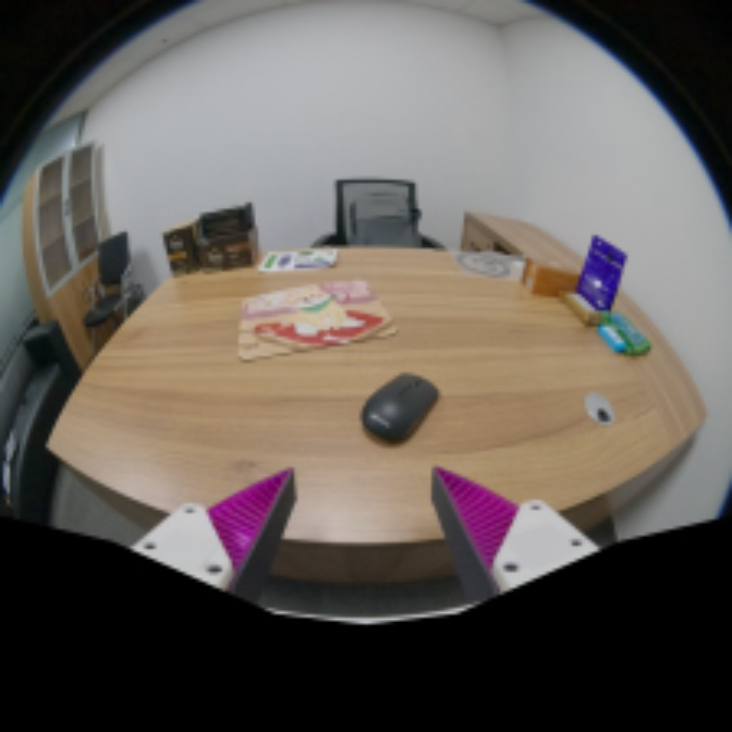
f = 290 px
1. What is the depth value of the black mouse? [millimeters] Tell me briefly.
The depth of the black mouse is 303 millimeters.
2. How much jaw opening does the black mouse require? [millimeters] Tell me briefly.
The width of the black mouse is 55 millimeters.
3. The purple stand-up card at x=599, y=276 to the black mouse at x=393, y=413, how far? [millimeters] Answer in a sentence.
distance from the purple stand-up card at x=599, y=276 to the black mouse at x=393, y=413 is roughly 683 millimeters
